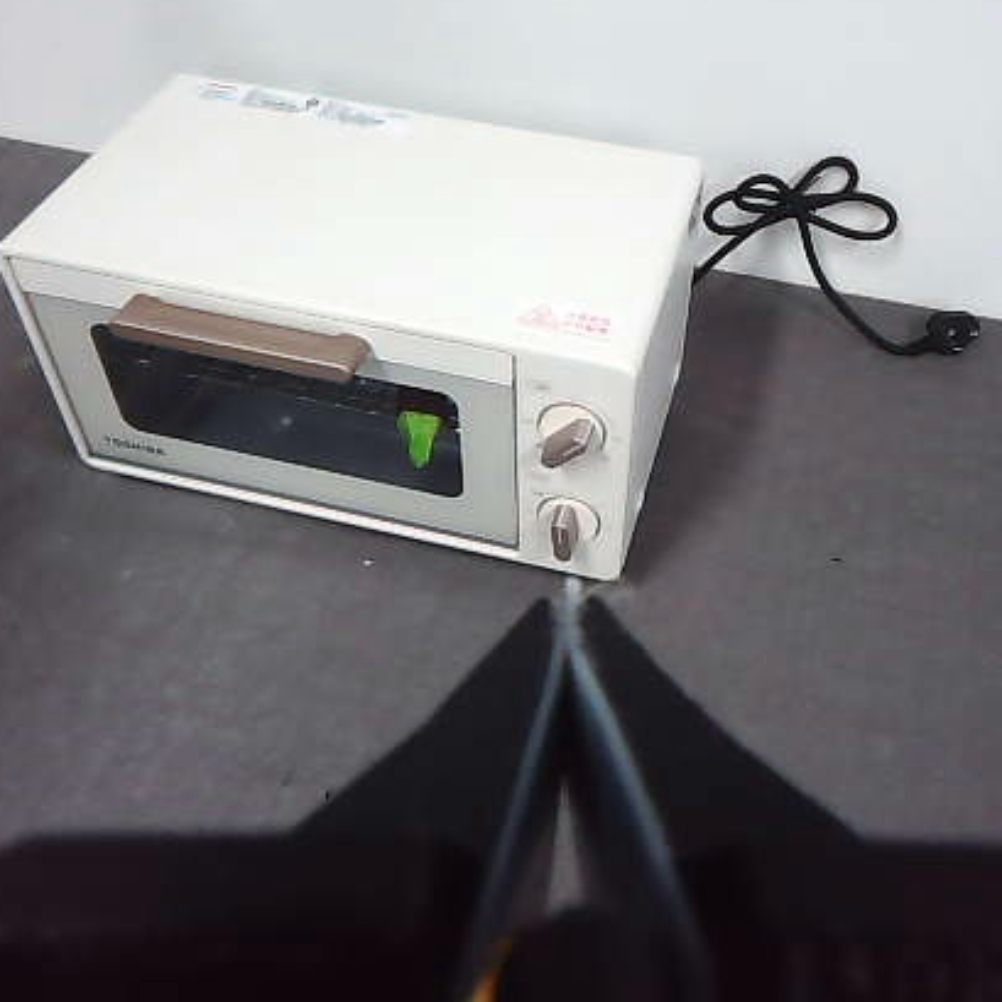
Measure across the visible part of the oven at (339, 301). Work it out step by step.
Actual size ≈ 26.9 cm
Edge pixels: (303, 513), (374, 105)
Apparent size = √((374 - 303)² + (513 - 105)²) = 414 px
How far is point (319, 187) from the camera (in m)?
0.657
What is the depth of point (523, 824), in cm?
9.5
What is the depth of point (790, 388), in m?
0.851
